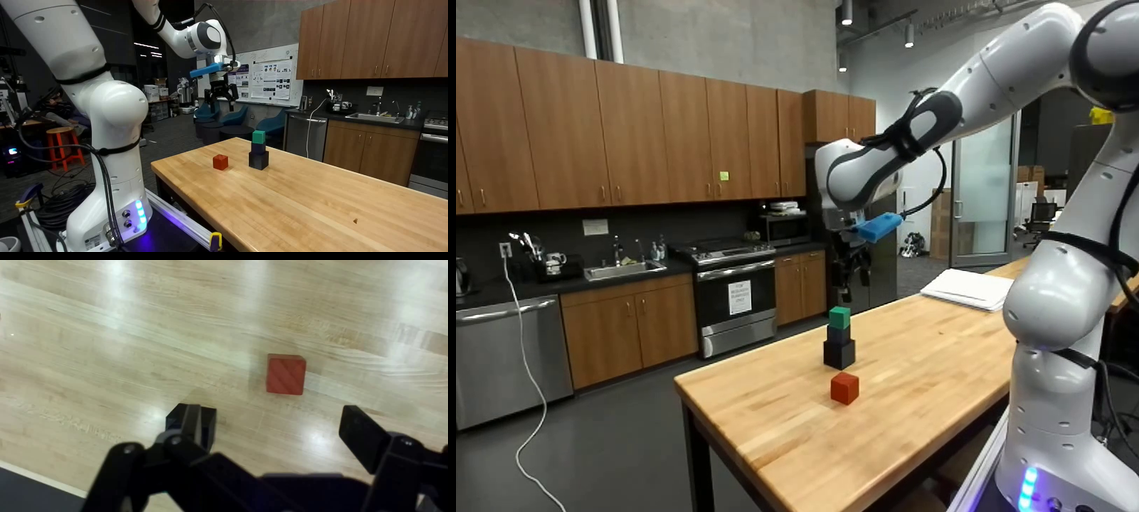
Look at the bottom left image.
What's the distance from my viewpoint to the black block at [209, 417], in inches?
Looks like 15.9 in.
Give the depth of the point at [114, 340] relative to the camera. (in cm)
That's 43.6 cm.
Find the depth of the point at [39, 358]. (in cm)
Roughly 46.8 cm.
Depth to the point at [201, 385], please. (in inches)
Approximately 17.0 in.
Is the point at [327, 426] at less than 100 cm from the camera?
yes
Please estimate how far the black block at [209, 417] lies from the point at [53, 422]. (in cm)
About 32.7 cm.
